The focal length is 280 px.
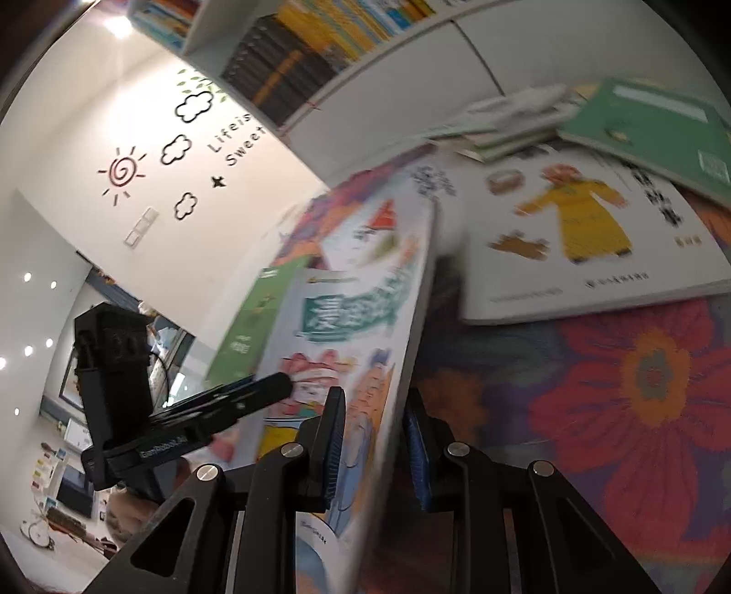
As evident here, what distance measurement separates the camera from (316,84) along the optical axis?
0.409 m

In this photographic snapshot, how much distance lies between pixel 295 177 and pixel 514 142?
6.214 ft

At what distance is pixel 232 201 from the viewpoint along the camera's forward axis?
4.836 ft

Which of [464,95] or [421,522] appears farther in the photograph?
[464,95]

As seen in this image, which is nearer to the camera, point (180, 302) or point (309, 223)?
point (309, 223)

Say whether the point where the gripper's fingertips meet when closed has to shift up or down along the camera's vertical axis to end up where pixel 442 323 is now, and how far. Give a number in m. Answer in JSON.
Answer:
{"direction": "up", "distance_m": 0.036}

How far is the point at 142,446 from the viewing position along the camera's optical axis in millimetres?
105

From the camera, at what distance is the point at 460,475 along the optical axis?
67 millimetres

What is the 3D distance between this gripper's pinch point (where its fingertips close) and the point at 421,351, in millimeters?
55

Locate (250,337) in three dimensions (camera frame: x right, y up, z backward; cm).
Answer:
(-15.4, -1.9, -34.6)

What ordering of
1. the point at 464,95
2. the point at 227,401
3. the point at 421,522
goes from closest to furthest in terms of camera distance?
1. the point at 421,522
2. the point at 227,401
3. the point at 464,95

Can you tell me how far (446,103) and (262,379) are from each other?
495mm

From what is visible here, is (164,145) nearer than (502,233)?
No

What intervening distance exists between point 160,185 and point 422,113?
1560mm

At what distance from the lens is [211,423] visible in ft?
0.424

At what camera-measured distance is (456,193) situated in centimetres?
21.4

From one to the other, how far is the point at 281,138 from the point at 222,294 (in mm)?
445

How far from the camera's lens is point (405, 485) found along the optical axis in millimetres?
127

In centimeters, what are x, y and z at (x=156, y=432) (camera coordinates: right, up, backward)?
(-11.3, -5.8, -11.1)

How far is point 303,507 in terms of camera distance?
65 mm

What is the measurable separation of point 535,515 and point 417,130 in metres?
0.566

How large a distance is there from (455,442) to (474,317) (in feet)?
0.250

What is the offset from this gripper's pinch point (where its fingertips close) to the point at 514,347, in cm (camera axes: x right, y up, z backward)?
(7.4, 2.4, -0.2)

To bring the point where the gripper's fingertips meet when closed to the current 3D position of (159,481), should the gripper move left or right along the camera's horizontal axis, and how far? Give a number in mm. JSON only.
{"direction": "left", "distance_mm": 150}

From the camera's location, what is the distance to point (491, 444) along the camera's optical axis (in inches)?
4.45

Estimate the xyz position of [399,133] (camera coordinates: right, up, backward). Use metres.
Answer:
(0.061, 0.368, -0.455)

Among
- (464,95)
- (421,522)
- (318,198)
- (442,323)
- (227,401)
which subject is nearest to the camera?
(421,522)
